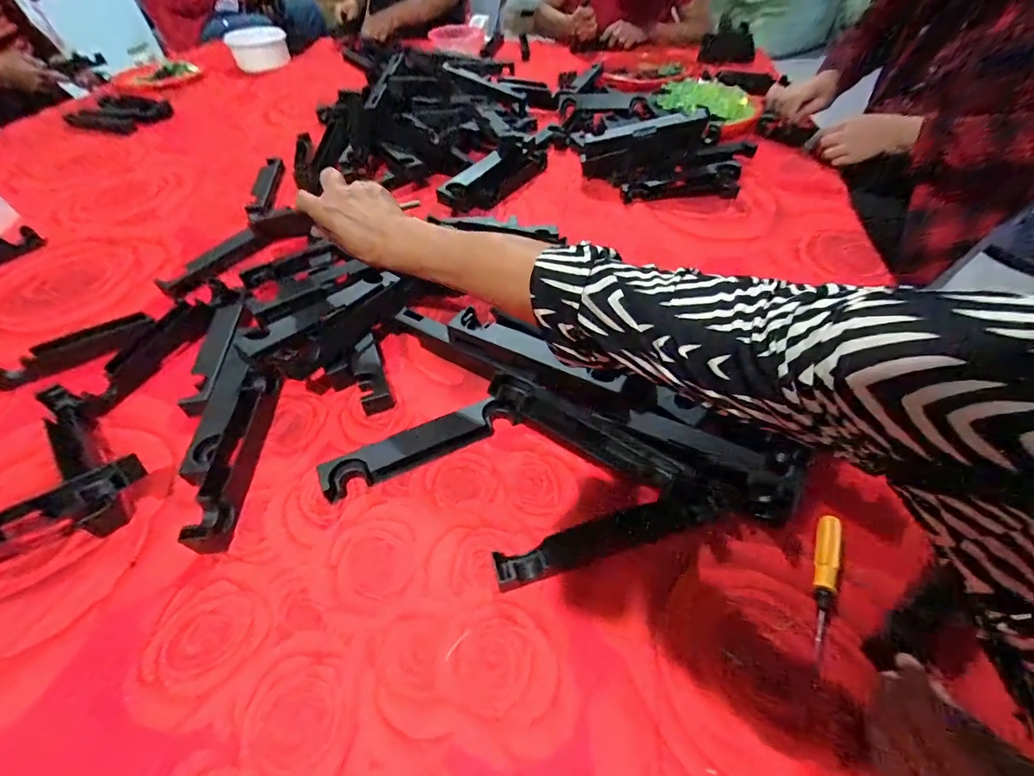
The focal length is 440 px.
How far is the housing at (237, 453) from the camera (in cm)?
41.4
